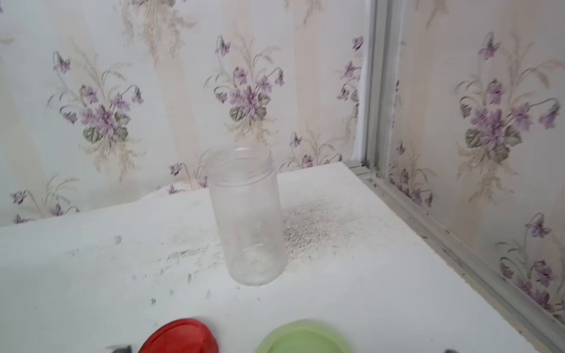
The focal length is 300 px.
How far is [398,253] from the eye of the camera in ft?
1.07

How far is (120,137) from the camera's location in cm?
47.9

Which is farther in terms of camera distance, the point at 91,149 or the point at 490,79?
the point at 91,149

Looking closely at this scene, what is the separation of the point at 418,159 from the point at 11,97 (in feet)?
2.00

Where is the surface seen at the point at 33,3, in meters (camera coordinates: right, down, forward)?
(-0.325, -0.208, 0.402)

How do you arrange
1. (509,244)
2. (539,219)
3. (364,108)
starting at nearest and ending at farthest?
(539,219) → (509,244) → (364,108)

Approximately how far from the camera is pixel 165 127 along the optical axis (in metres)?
0.49

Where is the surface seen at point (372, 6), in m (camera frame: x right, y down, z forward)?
(0.143, -0.250, 0.492)

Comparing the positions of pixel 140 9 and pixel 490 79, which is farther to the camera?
pixel 140 9

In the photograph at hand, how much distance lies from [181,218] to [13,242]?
0.22m

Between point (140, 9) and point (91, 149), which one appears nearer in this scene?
point (140, 9)

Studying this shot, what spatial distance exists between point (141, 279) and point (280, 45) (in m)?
0.38

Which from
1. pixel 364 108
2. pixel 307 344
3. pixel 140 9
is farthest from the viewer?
pixel 364 108

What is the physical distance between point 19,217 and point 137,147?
21.5cm

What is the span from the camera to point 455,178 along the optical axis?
16.16 inches

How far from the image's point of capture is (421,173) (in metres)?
0.48

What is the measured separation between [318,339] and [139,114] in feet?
1.35

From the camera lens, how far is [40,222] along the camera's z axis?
43.6 centimetres

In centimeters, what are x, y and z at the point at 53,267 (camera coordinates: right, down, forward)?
(-27.1, 10.1, 34.5)

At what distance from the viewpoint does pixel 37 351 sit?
0.819 ft

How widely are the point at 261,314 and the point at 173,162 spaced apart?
0.33 meters

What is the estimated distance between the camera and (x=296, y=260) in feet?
1.08

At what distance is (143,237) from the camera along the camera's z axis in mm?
388
